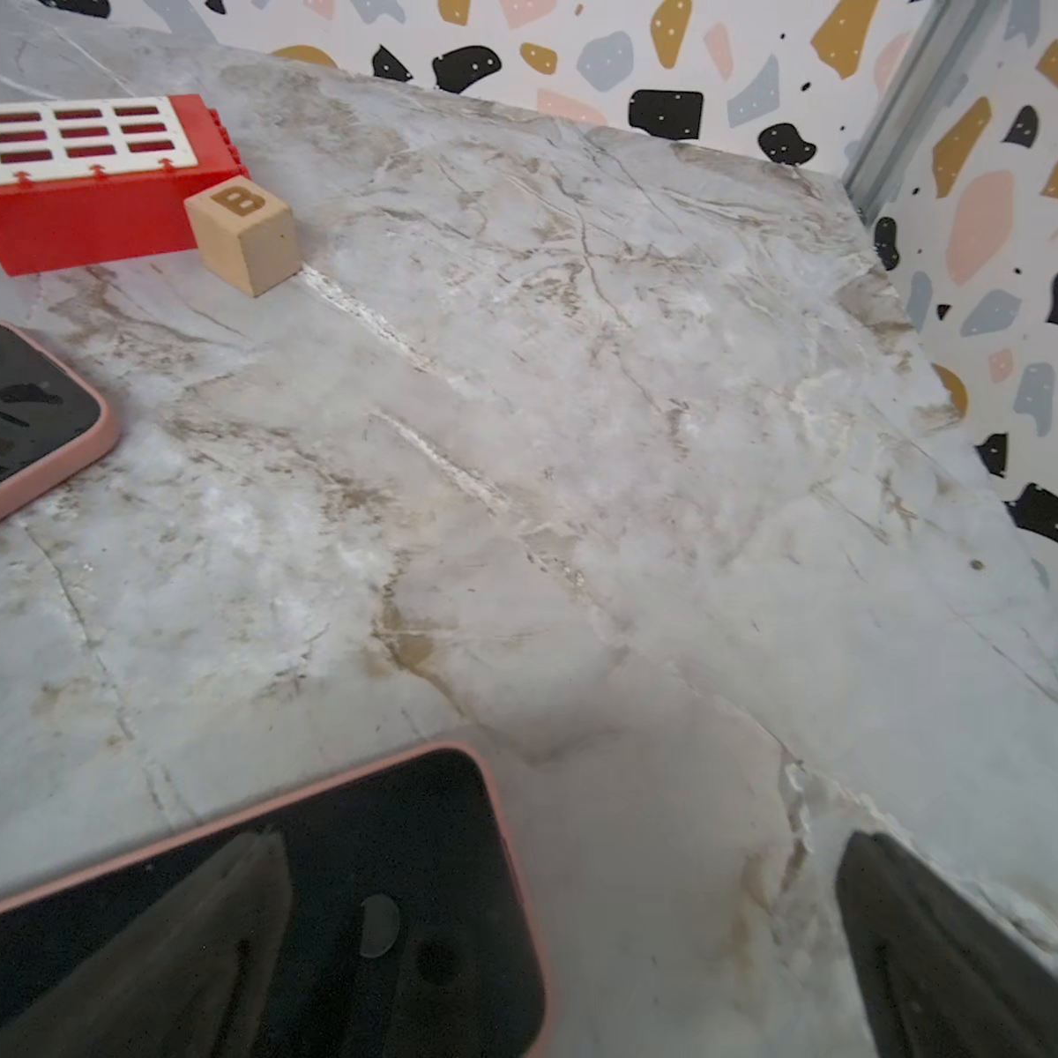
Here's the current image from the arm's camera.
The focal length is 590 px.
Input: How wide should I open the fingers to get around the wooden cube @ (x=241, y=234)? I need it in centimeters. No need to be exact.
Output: Around 4 cm
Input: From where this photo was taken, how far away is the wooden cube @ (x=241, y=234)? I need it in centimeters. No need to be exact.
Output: Around 24 cm
